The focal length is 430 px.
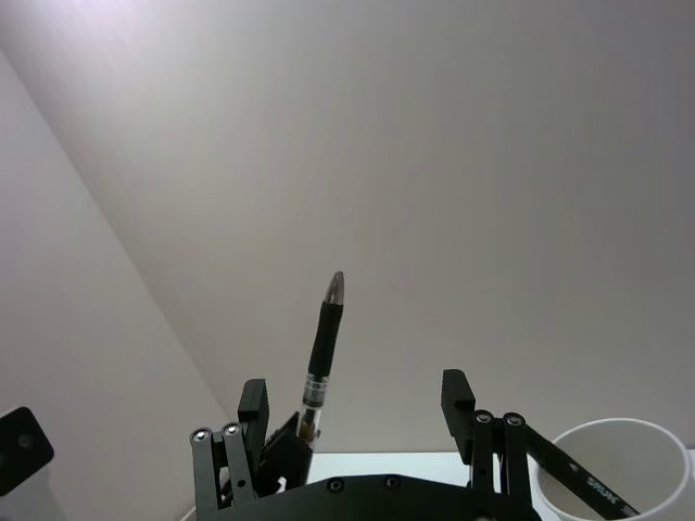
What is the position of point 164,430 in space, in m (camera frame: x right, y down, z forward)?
(-0.333, 0.312, 0.781)

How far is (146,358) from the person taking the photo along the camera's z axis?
0.784m

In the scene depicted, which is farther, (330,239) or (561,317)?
(330,239)

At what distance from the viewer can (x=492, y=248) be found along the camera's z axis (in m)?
0.411

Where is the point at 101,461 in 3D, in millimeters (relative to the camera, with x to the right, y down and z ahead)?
(-399, 329, 693)

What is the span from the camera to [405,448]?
0.625 meters

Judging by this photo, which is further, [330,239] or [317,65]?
[330,239]

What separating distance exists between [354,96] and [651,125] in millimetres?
251

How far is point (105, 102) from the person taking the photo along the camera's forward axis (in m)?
0.666

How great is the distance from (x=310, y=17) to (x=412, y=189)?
19.4cm

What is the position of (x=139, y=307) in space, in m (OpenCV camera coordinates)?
(-0.385, 0.088, 0.796)

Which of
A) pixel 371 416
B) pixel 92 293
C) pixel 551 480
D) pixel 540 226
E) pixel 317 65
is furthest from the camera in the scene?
pixel 92 293

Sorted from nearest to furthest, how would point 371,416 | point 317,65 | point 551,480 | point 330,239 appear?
point 551,480, point 317,65, point 330,239, point 371,416

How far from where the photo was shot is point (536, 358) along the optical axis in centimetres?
43.5

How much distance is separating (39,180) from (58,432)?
1.355 feet

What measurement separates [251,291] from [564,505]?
50.4cm

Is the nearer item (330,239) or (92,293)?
(330,239)

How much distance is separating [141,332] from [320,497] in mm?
775

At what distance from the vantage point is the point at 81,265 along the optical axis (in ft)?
2.428

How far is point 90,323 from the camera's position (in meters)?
0.731

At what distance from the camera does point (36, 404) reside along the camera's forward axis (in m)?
0.648

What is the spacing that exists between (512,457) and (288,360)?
58.9cm

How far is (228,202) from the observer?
23.90 inches
